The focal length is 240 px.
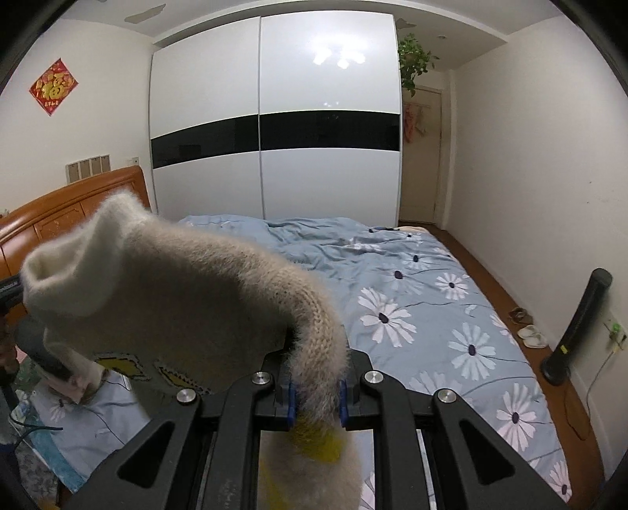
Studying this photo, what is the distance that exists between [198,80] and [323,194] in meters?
1.469

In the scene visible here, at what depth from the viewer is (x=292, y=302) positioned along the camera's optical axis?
90 millimetres

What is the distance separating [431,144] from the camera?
2855mm

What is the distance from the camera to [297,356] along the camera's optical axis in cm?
8.3

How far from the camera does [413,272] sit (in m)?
0.903

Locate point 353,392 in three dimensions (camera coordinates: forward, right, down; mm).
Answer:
(73, 14, 42)

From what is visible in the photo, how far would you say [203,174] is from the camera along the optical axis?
173.9 cm

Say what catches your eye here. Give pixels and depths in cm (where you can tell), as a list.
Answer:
- black tower fan [577,326]
- white wardrobe [274,138]: 161.3 cm
- bed [411,298]: 76.5 cm
- fuzzy beige knitted sweater [165,298]

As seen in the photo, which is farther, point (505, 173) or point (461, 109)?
point (461, 109)

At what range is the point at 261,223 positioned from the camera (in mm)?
1132

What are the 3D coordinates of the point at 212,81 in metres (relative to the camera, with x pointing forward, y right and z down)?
(1.377, -0.800, -1.487)

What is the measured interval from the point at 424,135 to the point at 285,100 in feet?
7.644

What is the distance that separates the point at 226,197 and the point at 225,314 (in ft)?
6.347

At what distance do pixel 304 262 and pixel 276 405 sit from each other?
0.940m

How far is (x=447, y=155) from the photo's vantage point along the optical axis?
2.713 metres

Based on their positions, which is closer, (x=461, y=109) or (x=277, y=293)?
(x=277, y=293)

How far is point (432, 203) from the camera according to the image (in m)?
3.243

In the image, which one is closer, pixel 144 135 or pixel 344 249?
pixel 344 249
